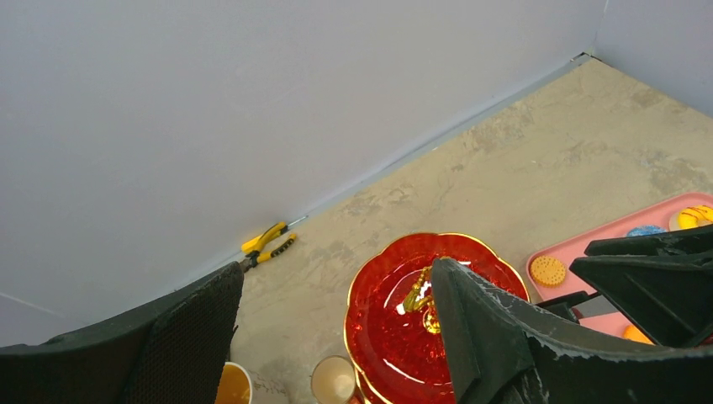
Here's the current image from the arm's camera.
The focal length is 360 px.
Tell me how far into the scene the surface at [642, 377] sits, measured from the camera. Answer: Its depth is about 47 millimeters.
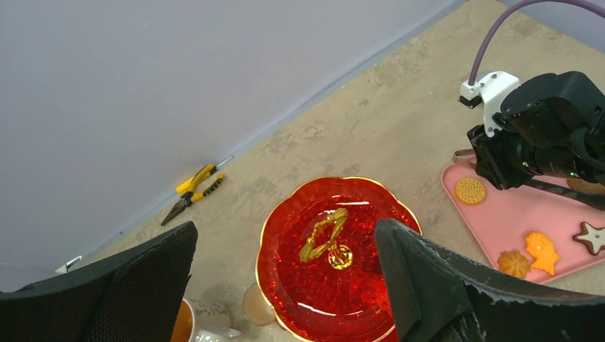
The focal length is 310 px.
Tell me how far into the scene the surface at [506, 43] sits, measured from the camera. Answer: Its depth is about 639 millimeters.
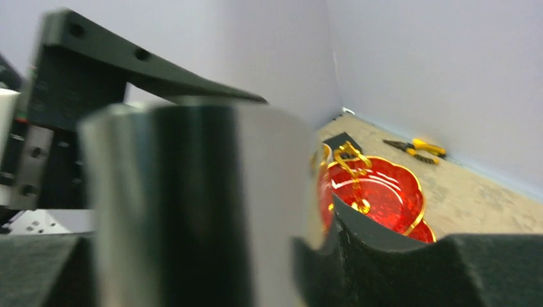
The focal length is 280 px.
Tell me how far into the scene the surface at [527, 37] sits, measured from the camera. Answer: Its depth is about 463 millimeters.
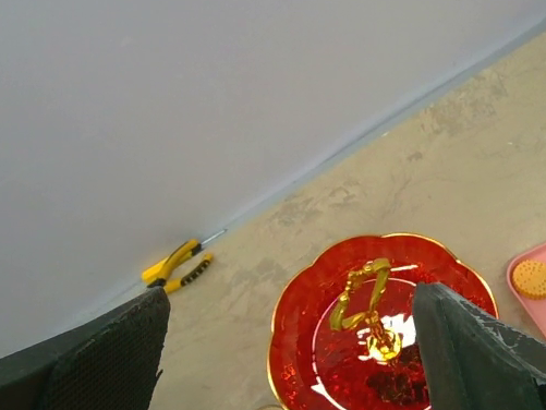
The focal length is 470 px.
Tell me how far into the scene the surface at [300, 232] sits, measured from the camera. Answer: Its depth is about 675 millimeters.
